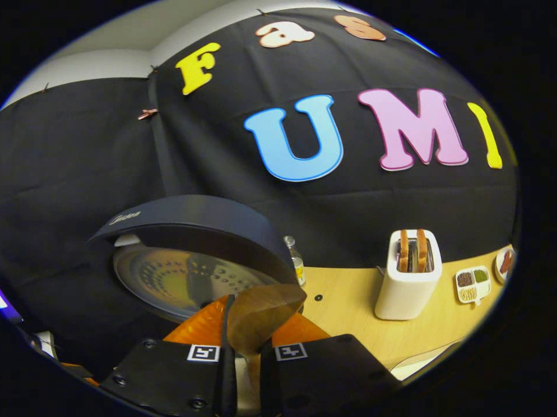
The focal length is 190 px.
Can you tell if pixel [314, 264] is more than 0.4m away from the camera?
Yes
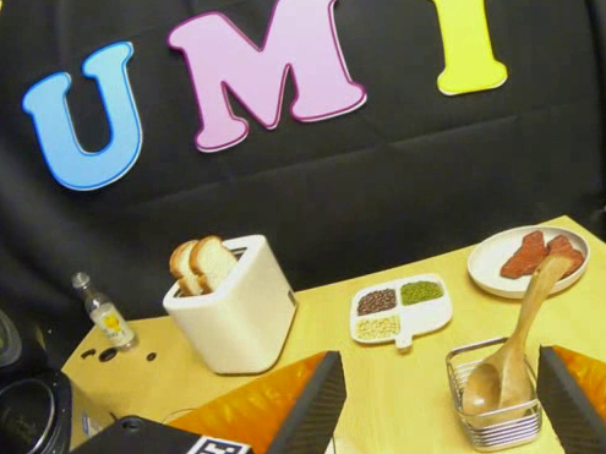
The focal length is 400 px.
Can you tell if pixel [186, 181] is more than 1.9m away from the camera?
No
